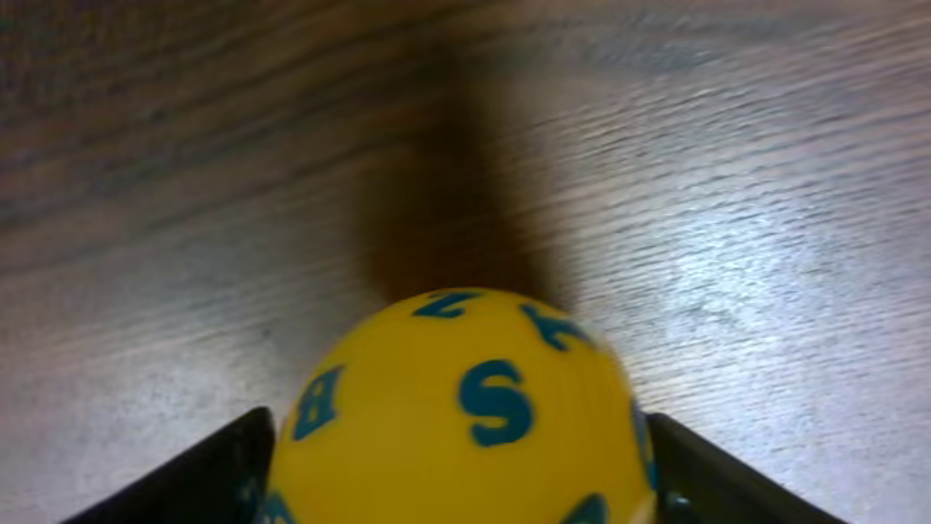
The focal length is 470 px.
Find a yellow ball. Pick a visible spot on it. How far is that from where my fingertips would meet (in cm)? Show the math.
Where the fingertips would meet: pixel (460, 433), depth ≈ 9.5 cm
Yellow ball: pixel (463, 421), depth ≈ 6.8 cm
Forward = object depth - fingertip depth = 6.8 - 9.5 = -2.7 cm
Right of the fingertips ≈ 0.0 cm
Down from the fingertips ≈ -1.1 cm
Distance = √(forward² + right² + down²) = √((-2.7)² + 0.0² + (-1.1)²) = 2.9 cm
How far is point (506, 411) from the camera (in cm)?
6.9
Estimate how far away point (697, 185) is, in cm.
9.5
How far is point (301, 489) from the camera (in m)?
0.068
